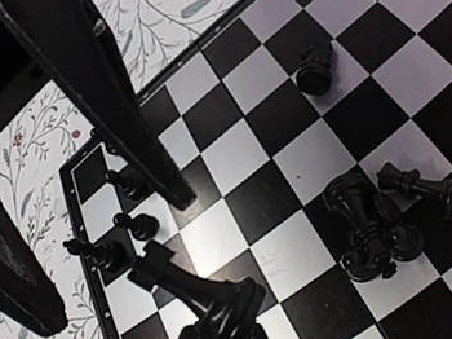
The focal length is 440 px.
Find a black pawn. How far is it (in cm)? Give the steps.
Pixel: (143, 227)
Endpoints: (119, 227), (158, 227)
Apparent size = 158 − 119 = 39 px
True size ≈ 2.2 cm
Distance = focal length × true size ÷ apparent size = 440 × 2.2 ÷ 39 = 24.8 cm
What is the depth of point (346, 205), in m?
0.171
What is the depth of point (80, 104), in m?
0.100
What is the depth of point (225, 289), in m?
0.086
